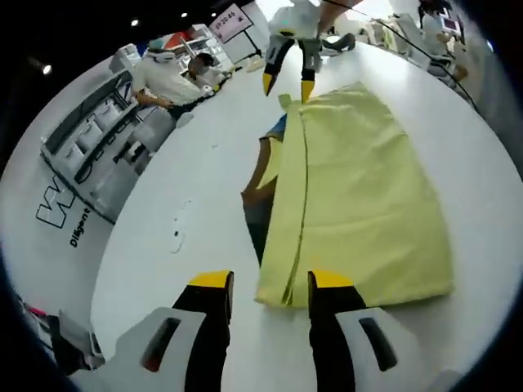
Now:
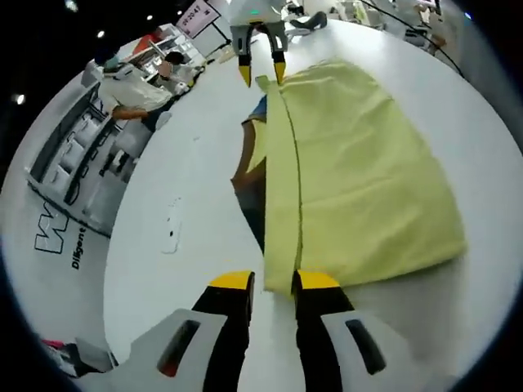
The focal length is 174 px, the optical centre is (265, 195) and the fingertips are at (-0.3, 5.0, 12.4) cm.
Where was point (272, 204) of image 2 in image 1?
[276, 222]
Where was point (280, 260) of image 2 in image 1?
[276, 274]
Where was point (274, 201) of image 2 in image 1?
[279, 220]
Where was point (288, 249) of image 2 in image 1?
[284, 267]
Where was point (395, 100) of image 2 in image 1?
[409, 136]
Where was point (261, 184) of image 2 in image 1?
[269, 202]
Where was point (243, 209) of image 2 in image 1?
[248, 223]
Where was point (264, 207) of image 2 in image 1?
[268, 224]
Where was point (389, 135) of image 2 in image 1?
[395, 171]
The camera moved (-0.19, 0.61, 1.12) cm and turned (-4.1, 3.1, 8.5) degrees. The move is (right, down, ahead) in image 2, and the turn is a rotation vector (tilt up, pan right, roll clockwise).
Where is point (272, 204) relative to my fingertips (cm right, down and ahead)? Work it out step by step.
Same point in image 1: (276, 222)
Lens distortion: small
Without the rotation = (276, 222) rotated by (4.1, -3.1, -8.5) degrees = (269, 208)
Parallax in y = 208 - 204 = 4 px, too small to triangulate
Depth by eye ~ 16.3 cm
Right of the camera = (x - centre x) * depth / focal length = (272 - 265) * 16.3 / 174 = 0.7 cm
Down from the camera = (y - centre y) * depth / focal length = (204 - 195) * 16.3 / 174 = 0.8 cm
Offset = (right, down, depth) - fingertips = (0.7, 0.8, 16.3) - (-0.3, 5.0, 12.4) = (1.0, -4.2, 3.9) cm
Between the fingers? no
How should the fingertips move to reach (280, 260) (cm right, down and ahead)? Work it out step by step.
Same point in image 1: (276, 274)
Lens distortion: small
Without the rotation = (276, 274) rotated by (4.1, -3.1, -8.5) degrees = (277, 258)
Parallax in x = 277 - 280 = -3 px, too small to triangulate
Depth by eye ~ 12.8 cm
Right of the camera ~ 1.2 cm
Down from the camera ~ 5.0 cm
Offset = (right, down, depth) - fingertips = (1.2, 5.0, 12.8) - (-0.3, 5.0, 12.4) = (1.5, 0.0, 0.4) cm
Between the fingers? yes
